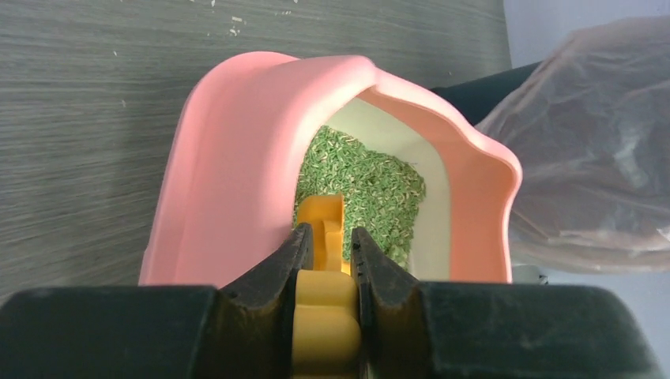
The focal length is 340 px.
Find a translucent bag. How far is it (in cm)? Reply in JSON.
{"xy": [580, 122], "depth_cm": 28.8}
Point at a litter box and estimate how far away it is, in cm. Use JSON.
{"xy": [264, 100], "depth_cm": 16.0}
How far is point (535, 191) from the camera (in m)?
0.318
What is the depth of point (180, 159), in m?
0.173
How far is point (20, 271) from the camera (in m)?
0.190
